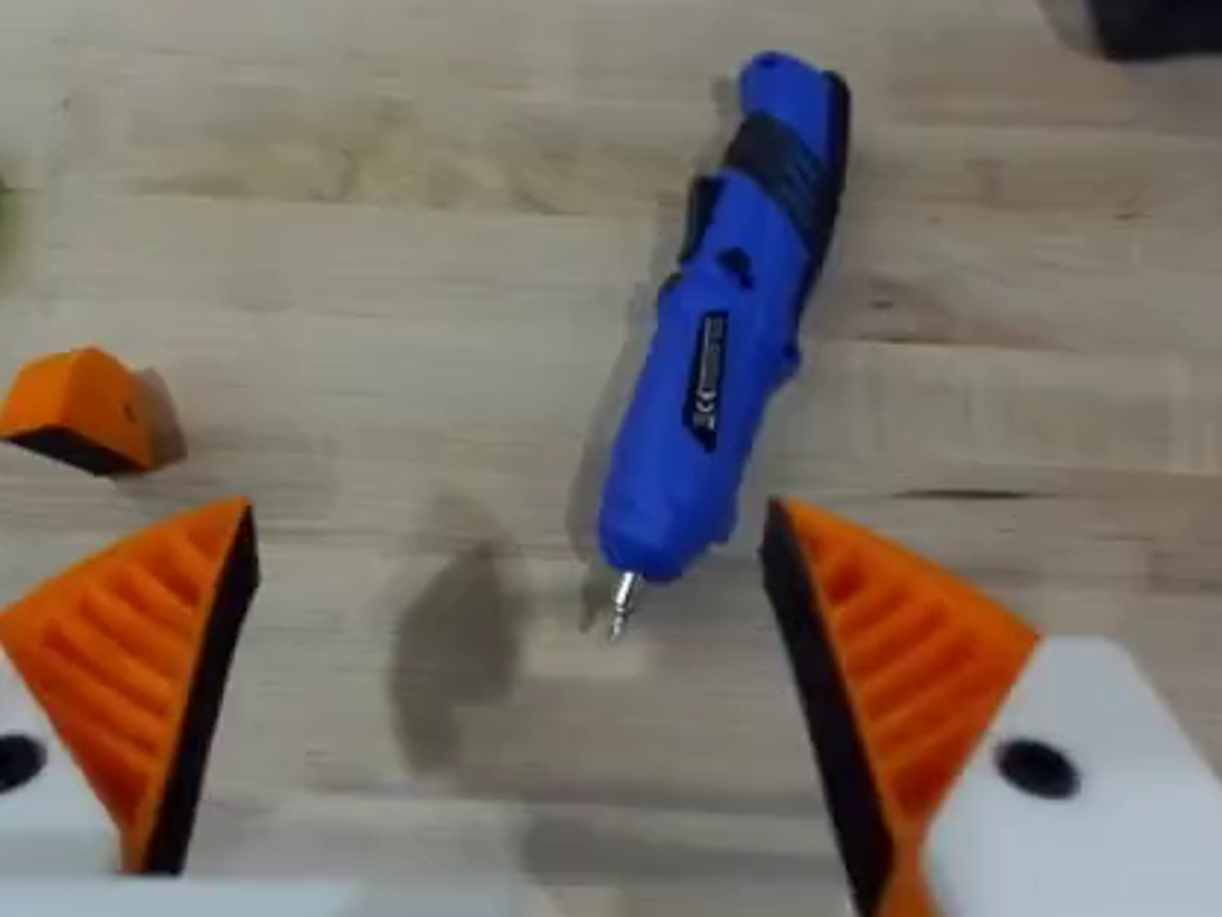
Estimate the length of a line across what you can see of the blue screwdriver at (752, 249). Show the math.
Real size: about 20.0 cm
Edges: (652, 580), (808, 66)
Size in pixels = sqrt((808 - 652)^2 + (580 - 66)^2) = 537 px
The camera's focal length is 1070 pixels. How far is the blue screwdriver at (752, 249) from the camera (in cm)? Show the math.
Depth = focal length * real size / size in pixels = 1070 * 20.0 / 537 = 39.9 cm
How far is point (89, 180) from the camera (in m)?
0.43
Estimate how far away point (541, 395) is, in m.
0.42
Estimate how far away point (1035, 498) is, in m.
0.41
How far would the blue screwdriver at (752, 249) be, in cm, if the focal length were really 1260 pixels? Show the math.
Depth = focal length * real size / size in pixels = 1260 * 20.0 / 537 = 46.9 cm
